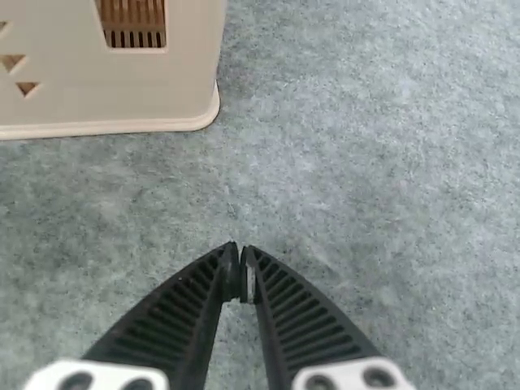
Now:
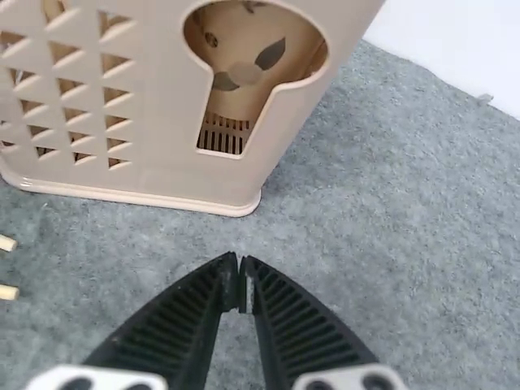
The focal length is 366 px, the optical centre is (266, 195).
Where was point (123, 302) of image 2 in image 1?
[88, 240]
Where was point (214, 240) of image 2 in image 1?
[177, 159]
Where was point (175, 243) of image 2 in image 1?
[134, 169]
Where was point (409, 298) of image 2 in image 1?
[406, 183]
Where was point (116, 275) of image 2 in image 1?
[74, 214]
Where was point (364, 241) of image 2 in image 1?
[349, 131]
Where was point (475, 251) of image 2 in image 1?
[478, 120]
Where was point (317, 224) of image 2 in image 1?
[293, 122]
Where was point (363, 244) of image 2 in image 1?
[348, 134]
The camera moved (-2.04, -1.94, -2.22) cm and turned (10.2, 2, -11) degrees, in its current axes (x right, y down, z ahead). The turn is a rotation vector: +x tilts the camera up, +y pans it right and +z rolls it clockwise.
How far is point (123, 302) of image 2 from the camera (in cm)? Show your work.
In image 1: (88, 240)
Lens distortion: small
With the camera's turn undone = (88, 240) rotated by (-10.2, -2, 11) degrees = (54, 271)
Parallax in x = 54 - 123 = -69 px
Pixels from centre = 54 - 266 = -212 px
Depth = (focal length × move right - pixels from centre × move ahead) / parallax = (366 × (-2.04) - (-212) × (-2.22)) / (-69) = (-746.64 - 470.64) / (-69) = -1217.28 / (-69) = 17.6 cm
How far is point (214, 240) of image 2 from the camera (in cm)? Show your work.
In image 1: (177, 159)
Lens distortion: small
With the camera's turn undone = (177, 159) rotated by (-10.2, -2, 11) degrees = (166, 206)
Parallax in x = 166 - 214 = -48 px
Pixels from centre = 166 - 266 = -100 px
Depth = (focal length × move right - pixels from centre × move ahead) / parallax = (366 × (-2.04) - (-100) × (-2.22)) / (-48) = (-746.64 - 222) / (-48) = -968.64 / (-48) = 20.2 cm
